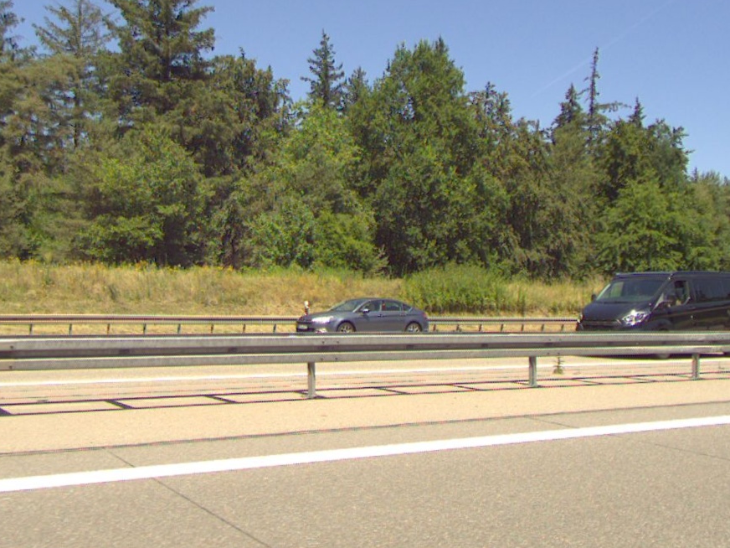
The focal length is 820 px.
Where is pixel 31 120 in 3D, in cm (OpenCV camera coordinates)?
(-2243, -1004, 5292)

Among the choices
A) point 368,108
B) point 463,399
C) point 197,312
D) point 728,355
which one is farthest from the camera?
point 368,108

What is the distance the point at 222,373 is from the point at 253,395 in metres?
2.55

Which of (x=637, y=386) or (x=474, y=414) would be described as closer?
(x=474, y=414)

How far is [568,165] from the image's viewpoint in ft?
250

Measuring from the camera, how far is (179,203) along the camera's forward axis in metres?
40.7

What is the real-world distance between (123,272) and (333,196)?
78.9 feet

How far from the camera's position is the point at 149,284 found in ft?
103

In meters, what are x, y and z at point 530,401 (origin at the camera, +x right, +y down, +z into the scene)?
(1.94, 1.47, 10.42)

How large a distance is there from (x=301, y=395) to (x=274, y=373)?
2.60m

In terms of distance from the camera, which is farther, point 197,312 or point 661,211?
point 661,211

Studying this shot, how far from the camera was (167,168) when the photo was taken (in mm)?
41760

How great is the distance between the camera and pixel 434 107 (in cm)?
6003

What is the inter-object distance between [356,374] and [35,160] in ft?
155

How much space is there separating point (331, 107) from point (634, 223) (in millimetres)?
28256

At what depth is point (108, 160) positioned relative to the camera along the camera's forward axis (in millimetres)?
41411

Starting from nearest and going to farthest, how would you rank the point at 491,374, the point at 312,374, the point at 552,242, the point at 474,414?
the point at 474,414 → the point at 312,374 → the point at 491,374 → the point at 552,242

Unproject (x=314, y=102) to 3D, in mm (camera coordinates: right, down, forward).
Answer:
(-3535, -11313, 56841)

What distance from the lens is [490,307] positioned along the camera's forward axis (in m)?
41.9

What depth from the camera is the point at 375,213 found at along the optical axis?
5720 centimetres

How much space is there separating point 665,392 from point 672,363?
16.4ft

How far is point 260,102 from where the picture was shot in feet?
228
